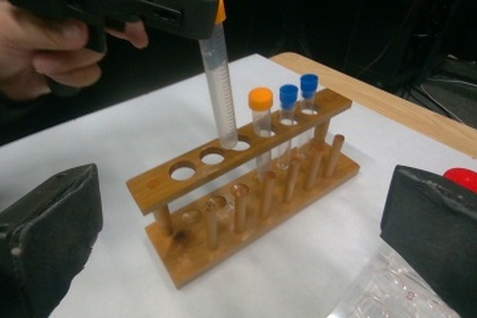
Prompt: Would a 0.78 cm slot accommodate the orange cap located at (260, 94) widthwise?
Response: no

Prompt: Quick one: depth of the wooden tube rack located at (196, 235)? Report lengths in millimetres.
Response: 275 mm

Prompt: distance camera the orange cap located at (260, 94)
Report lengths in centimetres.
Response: 24.2 cm

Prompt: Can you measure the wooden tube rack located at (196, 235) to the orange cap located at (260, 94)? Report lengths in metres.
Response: 0.142 m

